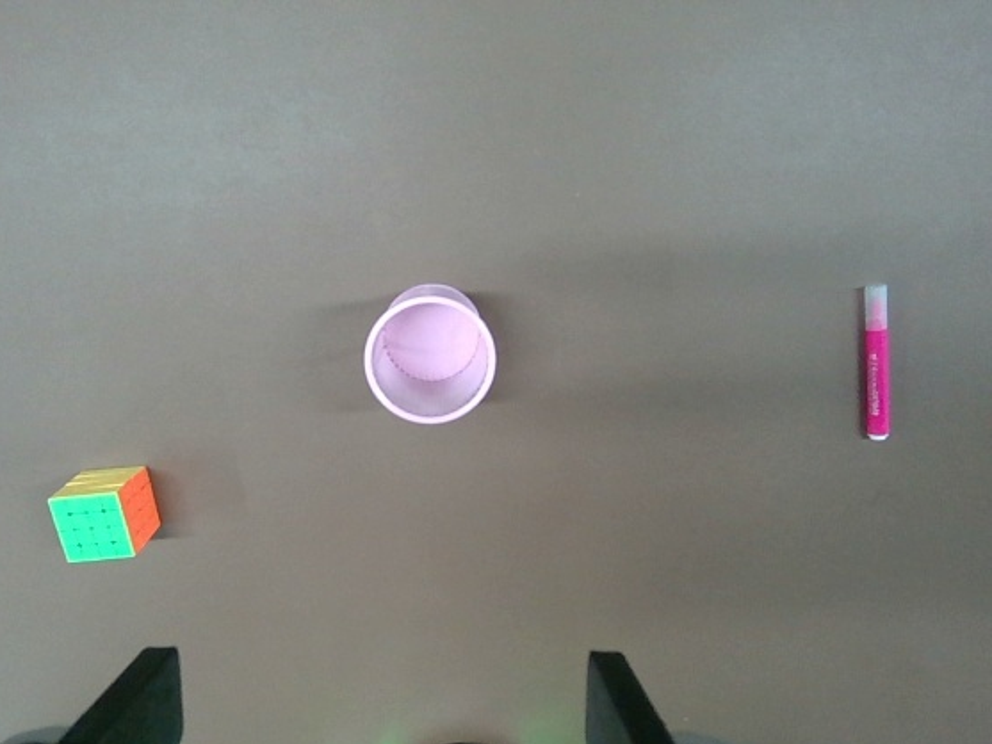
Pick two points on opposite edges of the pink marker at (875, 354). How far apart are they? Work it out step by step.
True size ≈ 13.0 cm
Endpoints: (875, 285), (875, 440)
Apparent size = 440 − 285 = 155 px
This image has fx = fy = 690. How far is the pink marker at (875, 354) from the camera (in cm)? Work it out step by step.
Depth = focal length × true size / apparent size = 690 × 13.0 / 155 = 57.9 cm
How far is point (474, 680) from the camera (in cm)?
68.2
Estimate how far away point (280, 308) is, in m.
0.564
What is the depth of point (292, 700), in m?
0.693
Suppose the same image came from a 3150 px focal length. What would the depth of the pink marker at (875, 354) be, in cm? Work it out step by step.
Depth = focal length × true size / apparent size = 3150 × 13.0 / 155 = 264.2 cm
